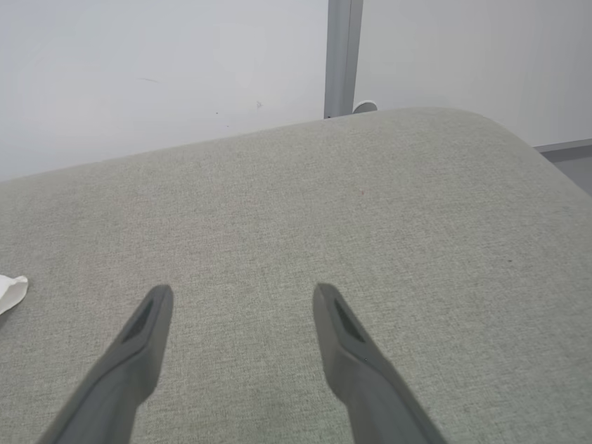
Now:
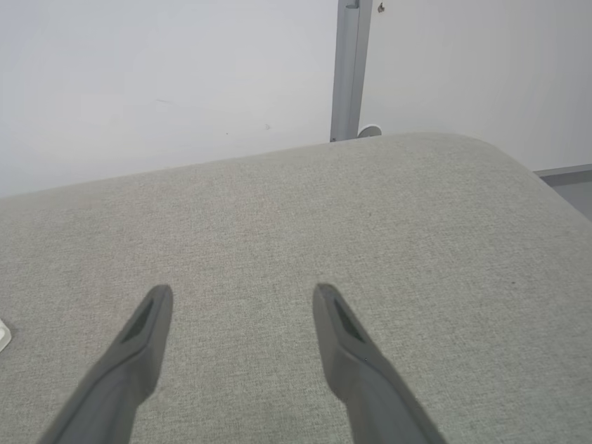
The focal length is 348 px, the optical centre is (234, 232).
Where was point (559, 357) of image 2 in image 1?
[556, 337]
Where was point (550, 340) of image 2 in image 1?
[547, 319]
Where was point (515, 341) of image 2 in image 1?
[510, 321]
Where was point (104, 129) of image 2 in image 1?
[89, 110]
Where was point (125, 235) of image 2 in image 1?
[110, 220]
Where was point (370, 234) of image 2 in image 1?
[362, 213]
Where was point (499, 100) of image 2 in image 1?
[498, 74]
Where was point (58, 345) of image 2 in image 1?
[41, 334]
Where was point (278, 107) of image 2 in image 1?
[270, 84]
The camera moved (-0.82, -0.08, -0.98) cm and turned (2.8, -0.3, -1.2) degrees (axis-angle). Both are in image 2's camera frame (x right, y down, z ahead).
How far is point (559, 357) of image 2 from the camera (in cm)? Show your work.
In image 1: (556, 337)
Lens distortion: too large to triangulate
Estimated depth ≈ 19.2 cm
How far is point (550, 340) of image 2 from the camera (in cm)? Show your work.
In image 1: (547, 319)
Lens distortion: too large to triangulate
Estimated depth ≈ 20.0 cm
